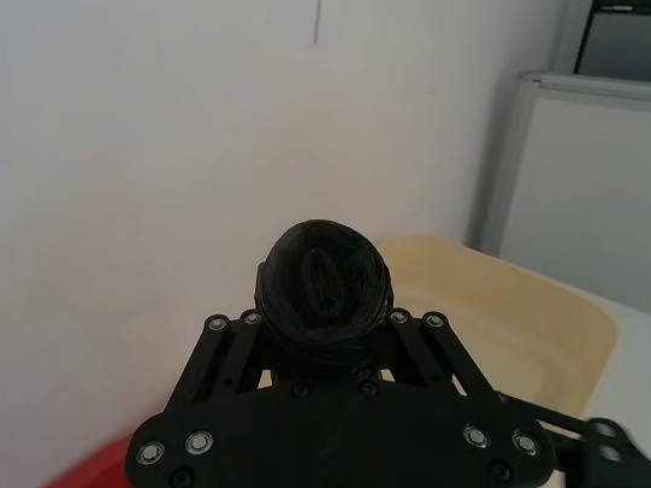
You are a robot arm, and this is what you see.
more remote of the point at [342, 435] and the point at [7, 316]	point at [7, 316]
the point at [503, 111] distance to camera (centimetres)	71
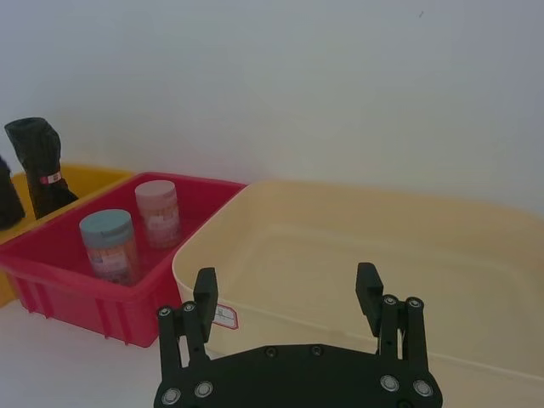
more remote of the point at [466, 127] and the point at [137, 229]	point at [137, 229]
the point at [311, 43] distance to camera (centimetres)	38
